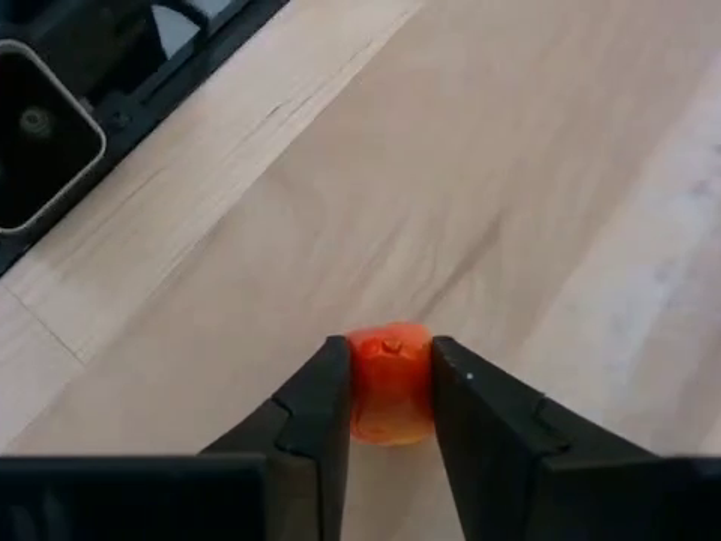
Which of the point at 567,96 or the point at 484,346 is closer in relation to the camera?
the point at 484,346

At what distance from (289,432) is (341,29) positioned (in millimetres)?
160

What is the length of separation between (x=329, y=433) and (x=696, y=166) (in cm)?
14.4

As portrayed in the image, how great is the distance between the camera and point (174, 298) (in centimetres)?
14.1

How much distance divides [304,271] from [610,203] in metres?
0.09

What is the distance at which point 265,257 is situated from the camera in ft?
0.47

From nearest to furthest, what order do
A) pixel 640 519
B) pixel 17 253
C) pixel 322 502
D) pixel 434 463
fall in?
pixel 640 519 → pixel 322 502 → pixel 434 463 → pixel 17 253

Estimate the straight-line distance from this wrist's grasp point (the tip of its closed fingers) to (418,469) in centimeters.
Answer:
3.3

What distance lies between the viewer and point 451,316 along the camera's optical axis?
0.440 ft

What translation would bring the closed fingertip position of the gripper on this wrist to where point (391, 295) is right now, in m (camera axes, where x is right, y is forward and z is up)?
(0.003, 0.028, 0.012)

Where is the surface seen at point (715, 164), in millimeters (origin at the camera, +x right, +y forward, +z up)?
(106, 148, 32)

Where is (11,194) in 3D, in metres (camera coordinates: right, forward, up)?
(-0.100, 0.133, 0.022)

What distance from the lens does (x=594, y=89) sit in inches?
6.33

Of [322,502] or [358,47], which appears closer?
[322,502]

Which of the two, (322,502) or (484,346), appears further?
(484,346)

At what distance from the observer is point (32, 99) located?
12.5cm

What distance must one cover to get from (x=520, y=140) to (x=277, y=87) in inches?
3.33

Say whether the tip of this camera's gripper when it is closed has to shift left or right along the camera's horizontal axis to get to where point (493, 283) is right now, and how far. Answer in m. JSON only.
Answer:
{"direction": "right", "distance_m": 0.031}

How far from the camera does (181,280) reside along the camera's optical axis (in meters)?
0.14

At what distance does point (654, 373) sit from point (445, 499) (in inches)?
2.45

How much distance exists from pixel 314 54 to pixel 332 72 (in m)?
0.01

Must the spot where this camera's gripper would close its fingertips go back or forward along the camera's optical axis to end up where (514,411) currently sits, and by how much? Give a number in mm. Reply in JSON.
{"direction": "back", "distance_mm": 40}

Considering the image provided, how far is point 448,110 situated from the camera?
0.16 m

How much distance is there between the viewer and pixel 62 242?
0.15m

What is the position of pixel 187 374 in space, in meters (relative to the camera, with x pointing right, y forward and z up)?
(-0.048, 0.132, -0.029)

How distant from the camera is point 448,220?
0.14 m

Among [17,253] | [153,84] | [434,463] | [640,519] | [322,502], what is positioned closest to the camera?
[640,519]
